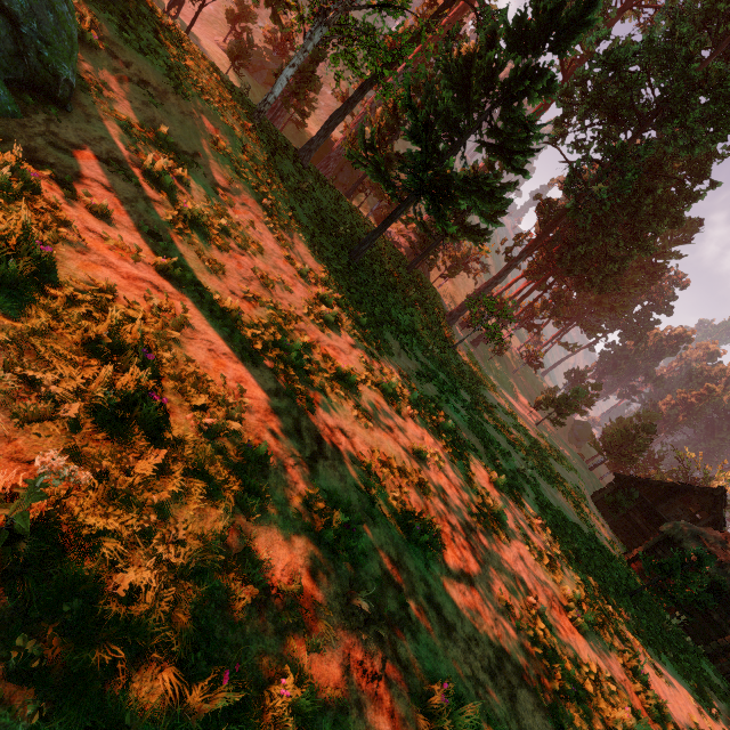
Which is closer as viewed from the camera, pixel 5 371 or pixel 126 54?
pixel 5 371

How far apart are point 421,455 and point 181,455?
6975 mm

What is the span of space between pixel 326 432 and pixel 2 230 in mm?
5149

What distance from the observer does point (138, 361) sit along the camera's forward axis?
3850mm

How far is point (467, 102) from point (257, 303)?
13812 mm

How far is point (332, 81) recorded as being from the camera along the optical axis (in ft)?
178

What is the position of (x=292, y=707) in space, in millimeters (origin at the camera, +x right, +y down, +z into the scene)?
(-548, 2592, 2760)

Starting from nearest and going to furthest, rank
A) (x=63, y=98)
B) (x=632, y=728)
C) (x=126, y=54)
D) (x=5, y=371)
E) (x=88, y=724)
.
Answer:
1. (x=88, y=724)
2. (x=5, y=371)
3. (x=632, y=728)
4. (x=63, y=98)
5. (x=126, y=54)

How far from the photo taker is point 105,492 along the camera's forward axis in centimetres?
290

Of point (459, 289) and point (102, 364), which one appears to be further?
point (459, 289)

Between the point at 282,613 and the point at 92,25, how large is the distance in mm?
14769

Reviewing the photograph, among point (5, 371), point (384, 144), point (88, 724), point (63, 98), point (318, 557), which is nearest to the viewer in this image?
point (88, 724)

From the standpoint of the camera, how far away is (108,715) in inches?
79.6

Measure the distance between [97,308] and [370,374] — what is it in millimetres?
7985

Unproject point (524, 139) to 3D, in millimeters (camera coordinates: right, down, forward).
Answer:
(6989, -9894, 16031)

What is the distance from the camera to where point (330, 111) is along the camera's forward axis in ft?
171

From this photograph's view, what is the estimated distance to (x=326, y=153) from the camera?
37.1 metres

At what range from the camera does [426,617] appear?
17.1ft

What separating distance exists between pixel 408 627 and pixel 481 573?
378 centimetres

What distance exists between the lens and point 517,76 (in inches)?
564

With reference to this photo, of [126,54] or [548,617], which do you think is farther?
[126,54]

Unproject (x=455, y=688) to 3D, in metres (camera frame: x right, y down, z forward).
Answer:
(1.15, 4.10, 4.63)

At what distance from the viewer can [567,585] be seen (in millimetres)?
10414
